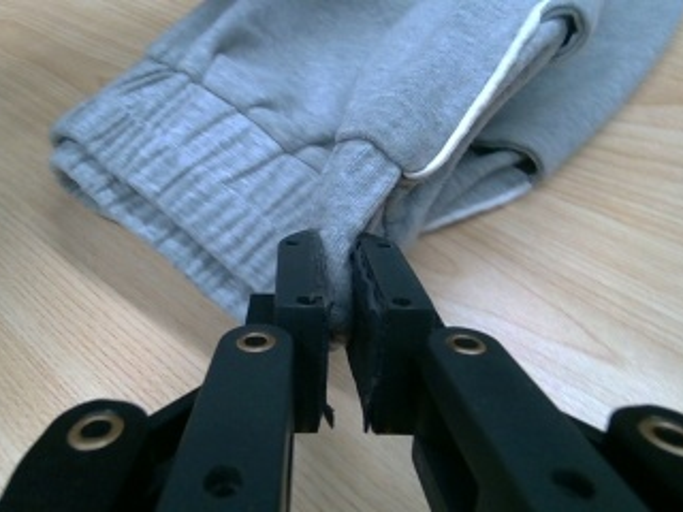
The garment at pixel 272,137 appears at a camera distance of 6.1 in.
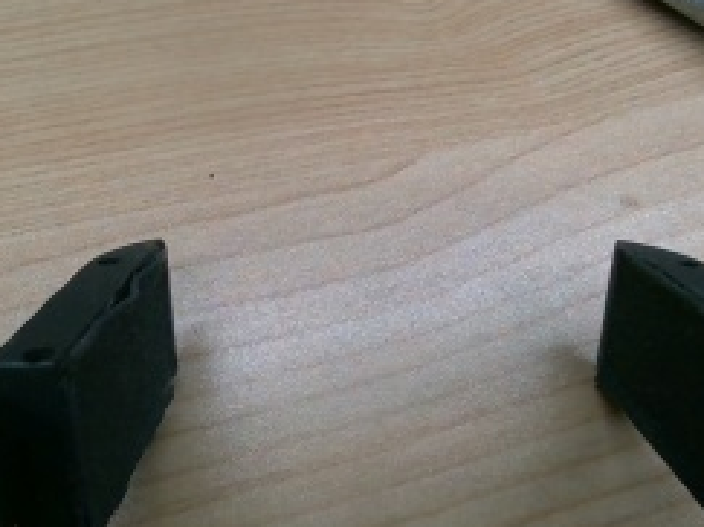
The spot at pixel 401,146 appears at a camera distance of 5.0 in.
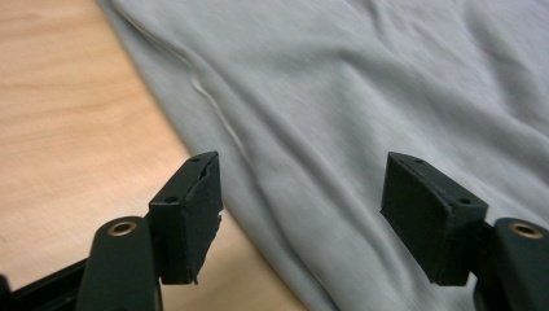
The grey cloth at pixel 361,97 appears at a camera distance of 7.5 in.
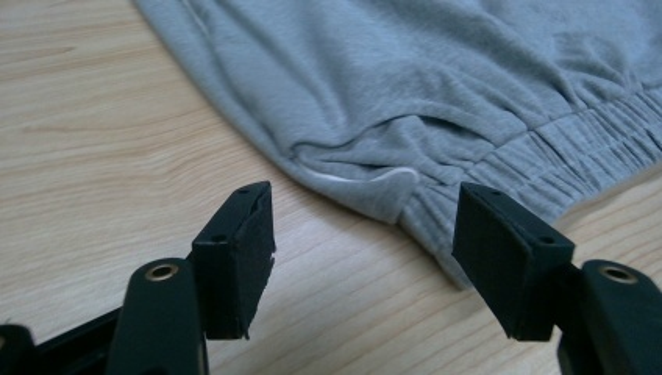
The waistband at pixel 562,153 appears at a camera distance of 6.8 in.
